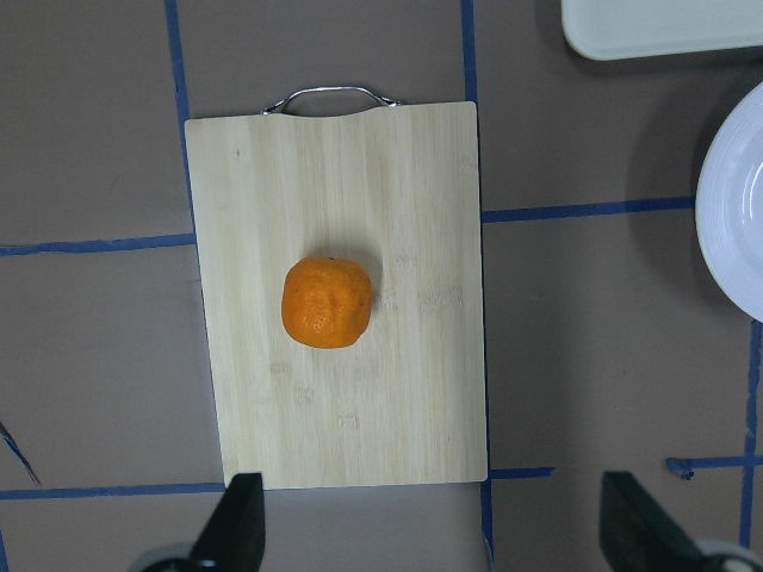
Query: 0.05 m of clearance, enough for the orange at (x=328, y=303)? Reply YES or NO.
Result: NO.
